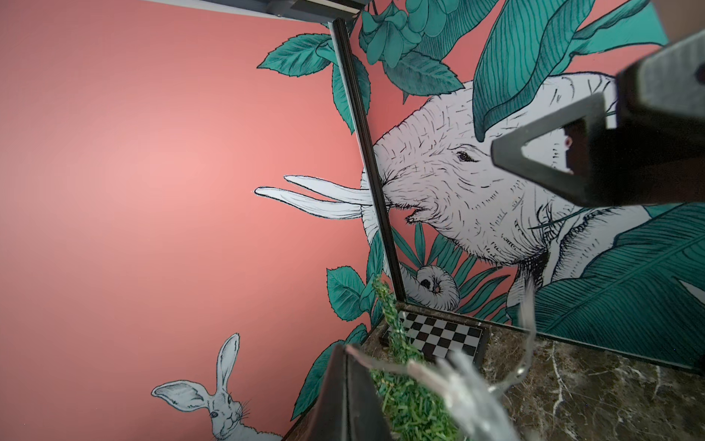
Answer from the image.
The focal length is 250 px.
At what distance from the camera does point (378, 60) appear? -> around 758 mm
From the camera, how far is point (172, 365)? -> around 476 mm
what is the distance from camera to point (606, 195) minus the distance to point (337, 393) -> around 90 mm
If I drew a straight line from point (378, 60) to point (592, 179), how long would it be? -> around 744 mm
What's the distance to point (301, 251) from the camera position? -> around 709 mm
is point (592, 179) closer than 70 mm to the camera
Answer yes or no. -> no
Let me know the depth of point (53, 21). -> around 373 mm
